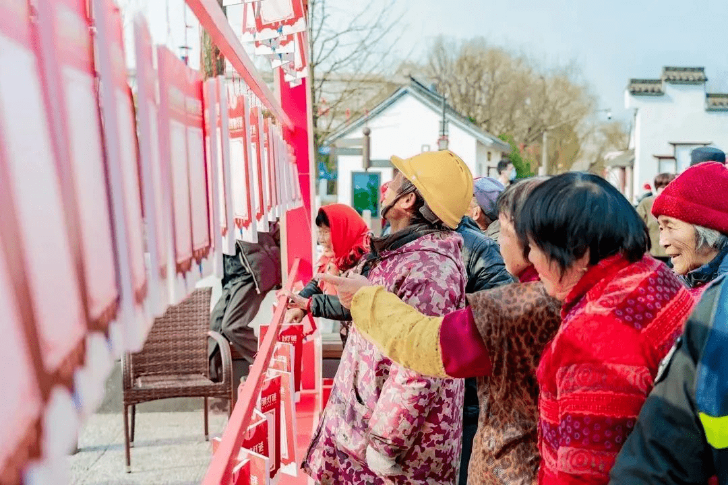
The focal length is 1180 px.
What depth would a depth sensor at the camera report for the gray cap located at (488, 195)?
15.6ft.

